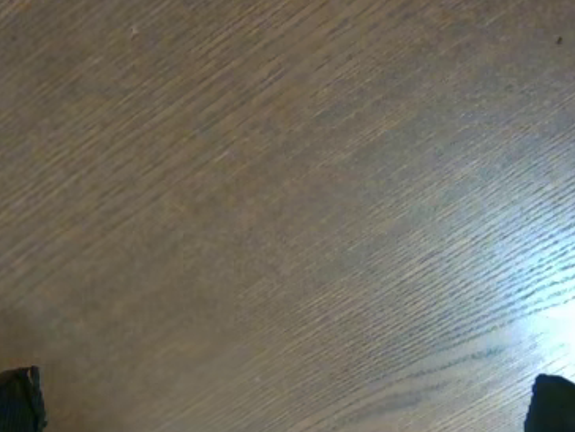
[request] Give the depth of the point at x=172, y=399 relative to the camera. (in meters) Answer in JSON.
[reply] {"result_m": 0.270}
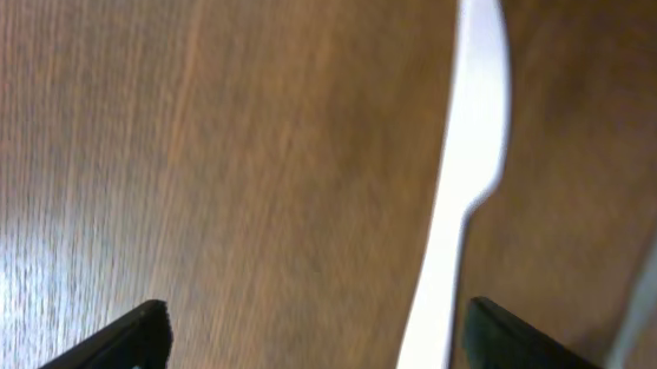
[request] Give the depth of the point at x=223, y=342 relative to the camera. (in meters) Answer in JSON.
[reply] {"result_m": 0.163}
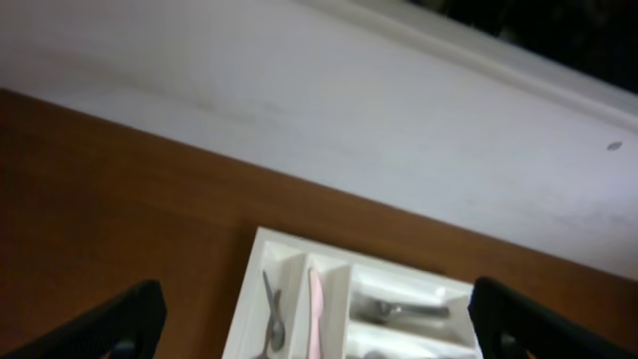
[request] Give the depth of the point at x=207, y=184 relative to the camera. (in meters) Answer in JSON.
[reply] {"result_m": 0.627}
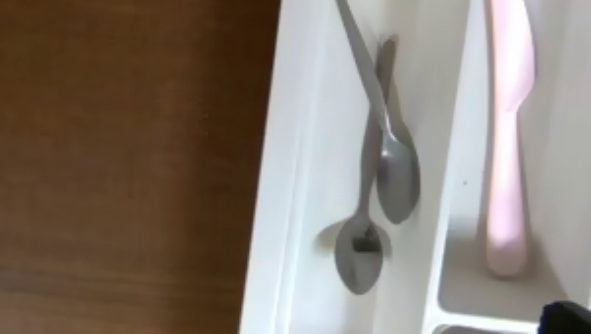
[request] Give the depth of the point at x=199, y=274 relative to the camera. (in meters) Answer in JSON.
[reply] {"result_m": 0.372}
